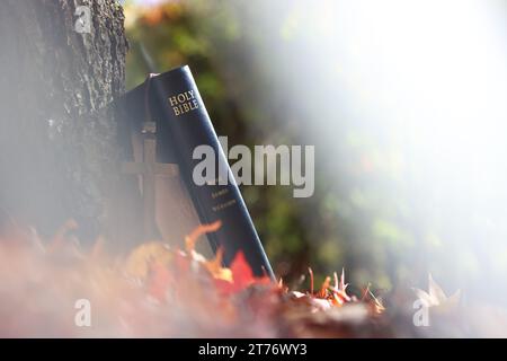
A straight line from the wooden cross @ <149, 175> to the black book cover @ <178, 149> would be 4.0 cm long.
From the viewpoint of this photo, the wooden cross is 106.5 cm away.
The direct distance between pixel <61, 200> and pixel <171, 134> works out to 12.6 cm.
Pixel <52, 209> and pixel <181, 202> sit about 14.1 cm from each other.
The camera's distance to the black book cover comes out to 105.0 cm.
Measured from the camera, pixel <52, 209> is 98.3 cm away.
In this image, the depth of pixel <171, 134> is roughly 105.1 cm.
